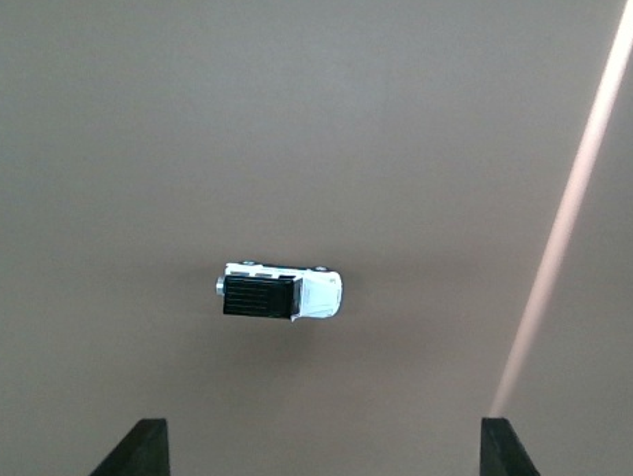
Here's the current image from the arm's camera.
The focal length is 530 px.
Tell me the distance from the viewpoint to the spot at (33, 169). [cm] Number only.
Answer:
59.0
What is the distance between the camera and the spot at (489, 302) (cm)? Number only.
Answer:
60.3
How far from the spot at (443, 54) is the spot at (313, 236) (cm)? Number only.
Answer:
24.4
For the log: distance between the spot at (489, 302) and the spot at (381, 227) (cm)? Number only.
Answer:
15.5
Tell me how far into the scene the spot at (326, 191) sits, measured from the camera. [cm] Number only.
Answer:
58.7
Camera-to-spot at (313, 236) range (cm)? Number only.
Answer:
59.6
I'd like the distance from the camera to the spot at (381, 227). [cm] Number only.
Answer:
59.2
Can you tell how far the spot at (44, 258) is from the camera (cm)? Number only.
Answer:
60.6
